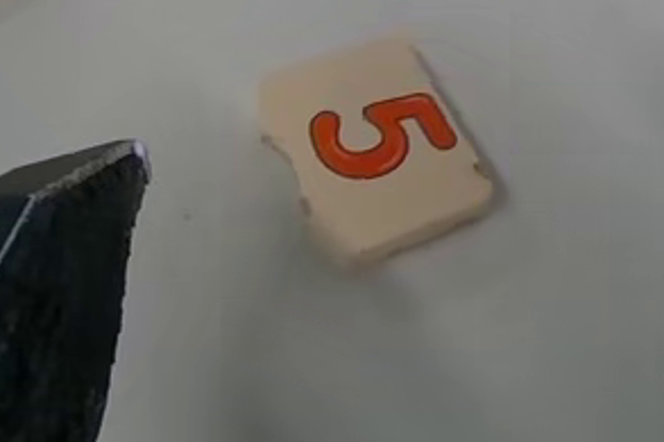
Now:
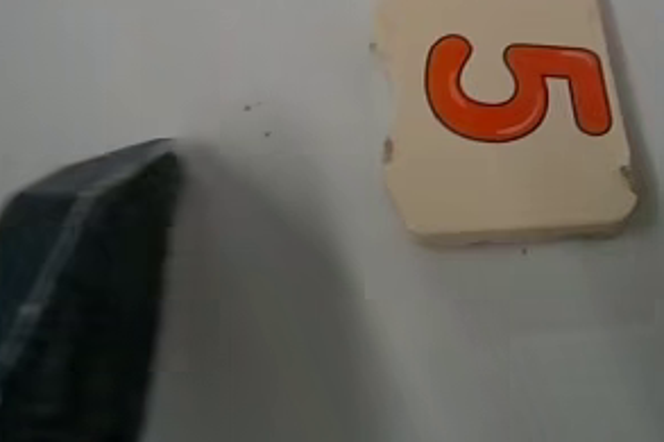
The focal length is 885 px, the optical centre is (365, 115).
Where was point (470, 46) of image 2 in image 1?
[337, 116]
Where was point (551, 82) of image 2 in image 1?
[404, 122]
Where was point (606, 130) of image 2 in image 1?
[454, 143]
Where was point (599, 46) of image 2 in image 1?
[428, 88]
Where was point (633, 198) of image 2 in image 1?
[489, 183]
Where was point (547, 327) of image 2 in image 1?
[463, 294]
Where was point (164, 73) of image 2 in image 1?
hidden
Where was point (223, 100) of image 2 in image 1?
[161, 212]
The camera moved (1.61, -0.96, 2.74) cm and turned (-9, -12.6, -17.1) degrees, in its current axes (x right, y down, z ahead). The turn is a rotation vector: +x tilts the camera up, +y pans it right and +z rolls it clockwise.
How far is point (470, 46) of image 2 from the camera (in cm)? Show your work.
In image 1: (337, 116)
Lens distortion: small
Without the rotation = (337, 116) rotated by (9, 12.6, 17.1) degrees = (554, -3)
Disparity in x = 554 - 470 = 84 px
Pixels from centre = 554 - 365 = 189 px
Depth = (focal length · move right - pixels from centre · move ahead) / disparity = (885 · 1.61 - 189 · 2.74) / 84 = (1424.85 - 517.86) / 84 = 906.99 / 84 = 10.8 cm
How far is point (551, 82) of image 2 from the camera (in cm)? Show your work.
In image 1: (404, 122)
Lens distortion: small
Without the rotation = (404, 122) rotated by (9, 12.6, 17.1) degrees = (620, 23)
Disparity in x = 620 - 551 = 69 px
Pixels from centre = 620 - 365 = 255 px
Depth = (focal length · move right - pixels from centre · move ahead) / disparity = (885 · 1.61 - 255 · 2.74) / 69 = (1424.85 - 698.7) / 69 = 726.15 / 69 = 10.5 cm
